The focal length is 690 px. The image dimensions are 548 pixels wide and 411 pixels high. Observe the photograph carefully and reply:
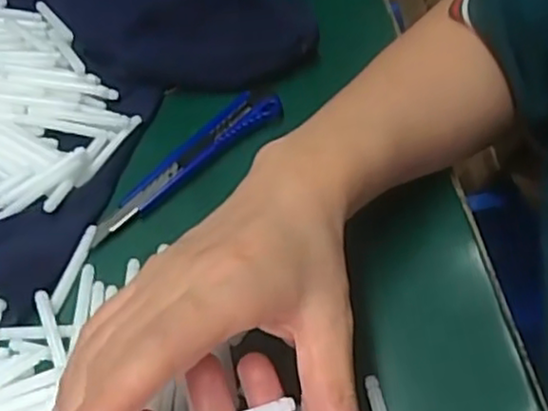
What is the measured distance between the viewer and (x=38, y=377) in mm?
328

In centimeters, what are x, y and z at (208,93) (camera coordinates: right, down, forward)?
(-4.0, -6.9, 43.2)

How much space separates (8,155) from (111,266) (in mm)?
94

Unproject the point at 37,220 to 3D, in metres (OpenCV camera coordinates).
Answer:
(-0.129, 0.008, 0.388)

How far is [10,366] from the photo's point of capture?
0.336 meters

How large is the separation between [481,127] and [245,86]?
0.150 meters

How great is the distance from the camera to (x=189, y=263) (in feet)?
0.823

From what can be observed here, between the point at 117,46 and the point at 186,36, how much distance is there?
1.66 inches

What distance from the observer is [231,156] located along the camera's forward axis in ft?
1.321

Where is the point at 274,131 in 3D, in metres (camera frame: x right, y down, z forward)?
(0.001, -0.044, 0.415)

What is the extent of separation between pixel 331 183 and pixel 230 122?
13.5cm

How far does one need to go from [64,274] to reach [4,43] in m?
0.162

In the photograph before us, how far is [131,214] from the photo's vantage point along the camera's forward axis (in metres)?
0.384

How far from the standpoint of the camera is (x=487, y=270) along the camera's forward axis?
13.46 inches

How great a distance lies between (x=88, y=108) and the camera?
41.9 cm

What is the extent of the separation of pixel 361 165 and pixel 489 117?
0.088 m

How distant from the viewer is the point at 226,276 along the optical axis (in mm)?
235

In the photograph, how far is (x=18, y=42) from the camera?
44.0 cm
